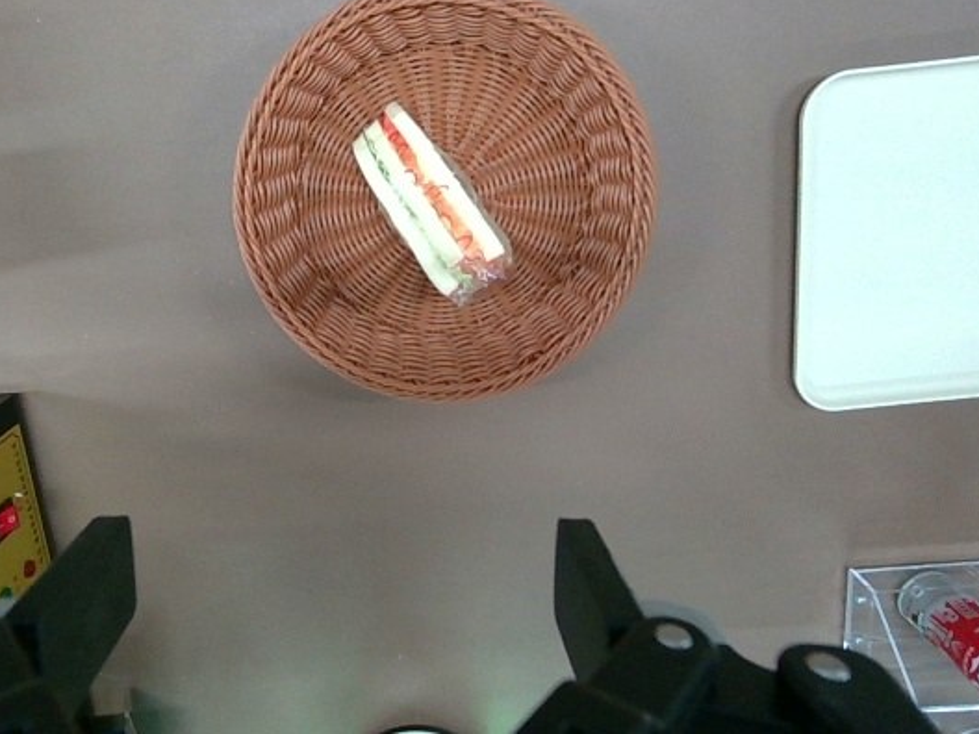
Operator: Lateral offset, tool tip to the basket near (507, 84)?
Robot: 89 millimeters to the right to line up with the basket near (507, 84).
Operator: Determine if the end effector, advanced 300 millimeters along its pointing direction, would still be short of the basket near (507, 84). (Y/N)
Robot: Y.
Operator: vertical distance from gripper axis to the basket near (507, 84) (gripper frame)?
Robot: Jog 146 millimeters up.
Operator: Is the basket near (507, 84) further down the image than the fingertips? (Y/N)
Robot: N.
